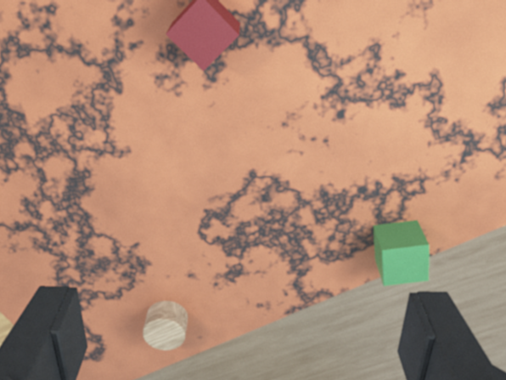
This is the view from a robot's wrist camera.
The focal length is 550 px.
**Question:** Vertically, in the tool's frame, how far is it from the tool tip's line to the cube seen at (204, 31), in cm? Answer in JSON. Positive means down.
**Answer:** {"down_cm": -1.9}

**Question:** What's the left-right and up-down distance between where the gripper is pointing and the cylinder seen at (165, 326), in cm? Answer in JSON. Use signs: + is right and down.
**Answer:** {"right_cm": -6.7, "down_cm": 23.0}

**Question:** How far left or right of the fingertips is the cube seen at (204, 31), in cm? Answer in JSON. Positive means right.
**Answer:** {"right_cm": -2.6}

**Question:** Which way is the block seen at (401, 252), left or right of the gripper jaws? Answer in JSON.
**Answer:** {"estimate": "right"}

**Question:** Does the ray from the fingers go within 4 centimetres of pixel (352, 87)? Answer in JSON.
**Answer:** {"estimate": false}

